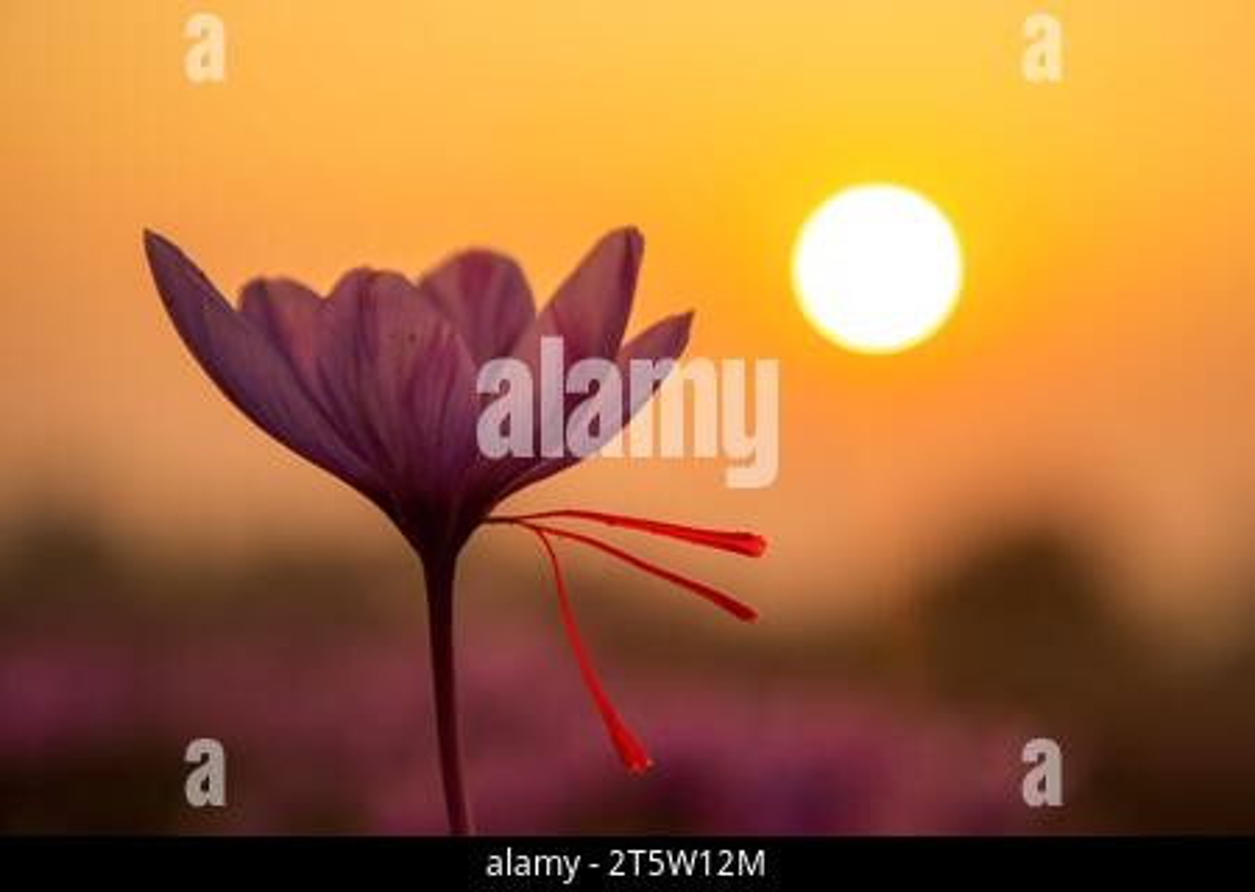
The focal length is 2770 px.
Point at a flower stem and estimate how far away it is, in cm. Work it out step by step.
Location: (447, 692)
Edge pixels: (436, 561), (458, 834)
Size in the image = sqrt((458 - 436)^2 + (834 - 561)^2) = 274 px
Physical size: about 2.3 cm
Depth = focal length * physical size / size in the image = 2770 * 2.3 / 274 = 23.3 cm
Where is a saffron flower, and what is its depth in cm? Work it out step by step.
Location: (425, 413)
Edge pixels: (146, 235), (754, 614)
Size in the image = sqrt((754 - 146)^2 + (614 - 235)^2) = 716 px
Physical size: about 6.4 cm
Depth = focal length * physical size / size in the image = 2770 * 6.4 / 716 = 24.8 cm
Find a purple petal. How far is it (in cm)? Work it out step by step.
Location: (249, 366)
Edge pixels: (146, 232), (366, 491)
Size in the image = sqrt((366 - 146)^2 + (491 - 232)^2) = 340 px
Physical size: about 3.0 cm
Depth = focal length * physical size / size in the image = 2770 * 3.0 / 340 = 24.4 cm
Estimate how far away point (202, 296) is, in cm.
24.2
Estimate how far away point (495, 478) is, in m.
0.250
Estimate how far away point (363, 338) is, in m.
0.244
